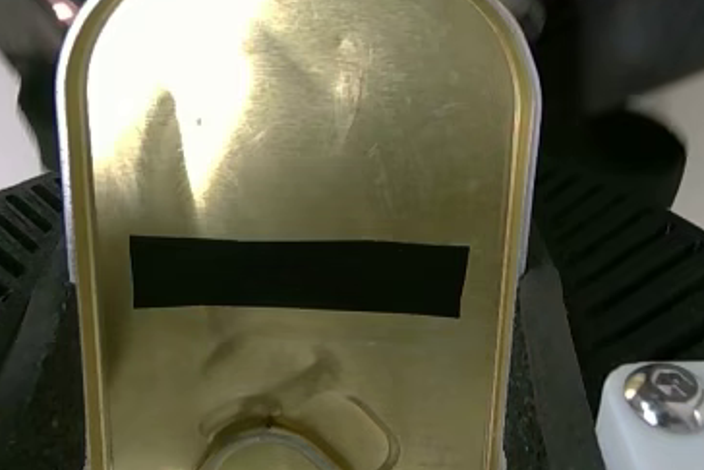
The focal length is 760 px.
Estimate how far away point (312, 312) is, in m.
0.093
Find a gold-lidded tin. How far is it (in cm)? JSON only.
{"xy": [298, 130], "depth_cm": 8.9}
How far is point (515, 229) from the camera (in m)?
0.091
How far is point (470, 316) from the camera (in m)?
0.093
